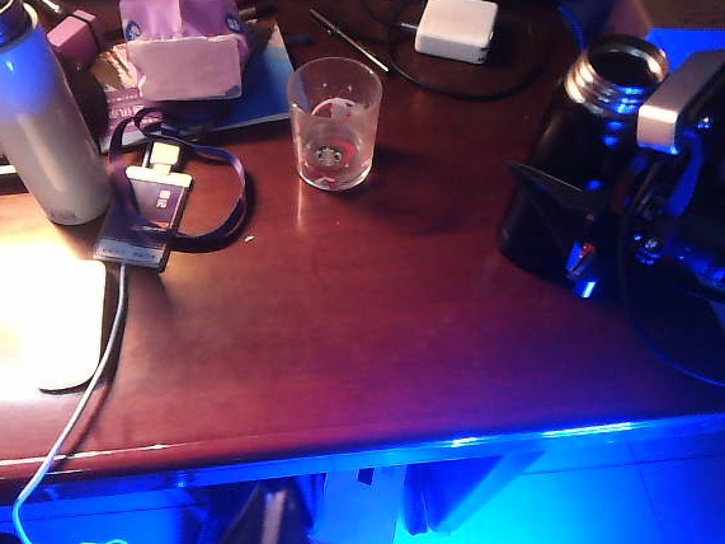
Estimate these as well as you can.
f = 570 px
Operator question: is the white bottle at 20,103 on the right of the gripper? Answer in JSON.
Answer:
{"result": false}
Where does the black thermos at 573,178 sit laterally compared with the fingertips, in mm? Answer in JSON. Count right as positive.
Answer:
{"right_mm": 172}
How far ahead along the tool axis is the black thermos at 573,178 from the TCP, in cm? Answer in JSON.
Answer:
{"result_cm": 31.2}
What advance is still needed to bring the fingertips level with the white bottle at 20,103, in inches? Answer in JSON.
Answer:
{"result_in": 13.3}
